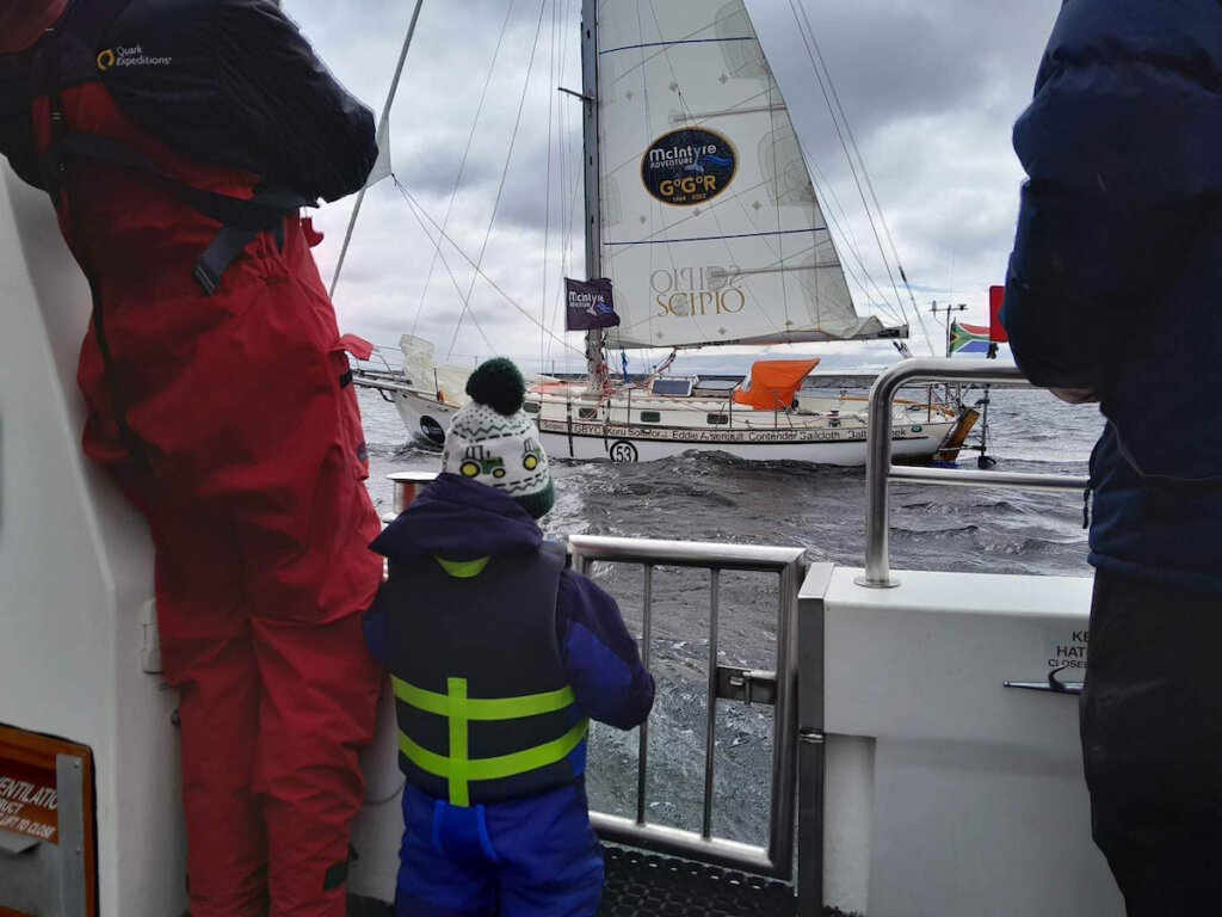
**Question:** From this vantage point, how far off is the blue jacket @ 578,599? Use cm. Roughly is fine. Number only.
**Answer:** 182

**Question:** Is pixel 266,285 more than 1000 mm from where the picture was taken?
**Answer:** Yep.

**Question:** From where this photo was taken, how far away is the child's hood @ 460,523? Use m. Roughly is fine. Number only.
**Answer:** 1.77

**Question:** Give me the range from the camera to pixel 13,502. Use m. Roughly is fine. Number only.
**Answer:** 1.92

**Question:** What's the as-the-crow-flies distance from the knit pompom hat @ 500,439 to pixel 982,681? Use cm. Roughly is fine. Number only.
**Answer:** 97

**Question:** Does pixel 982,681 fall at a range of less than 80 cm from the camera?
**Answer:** Nope.

